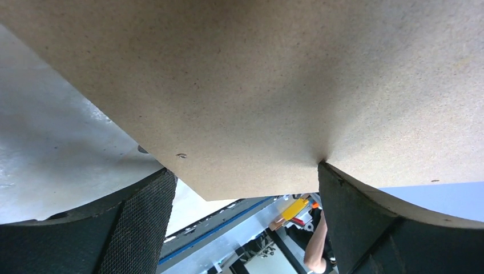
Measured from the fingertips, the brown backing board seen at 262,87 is 7.4 centimeters away.
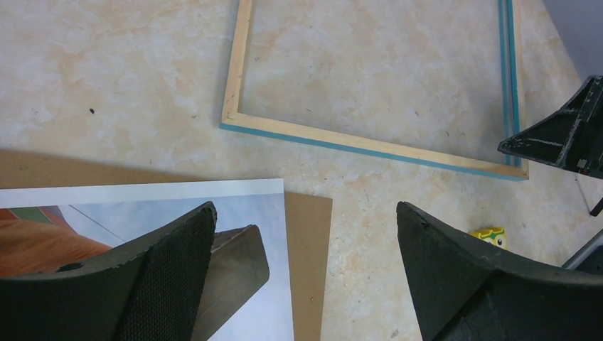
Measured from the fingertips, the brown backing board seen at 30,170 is 27.1 centimeters away.
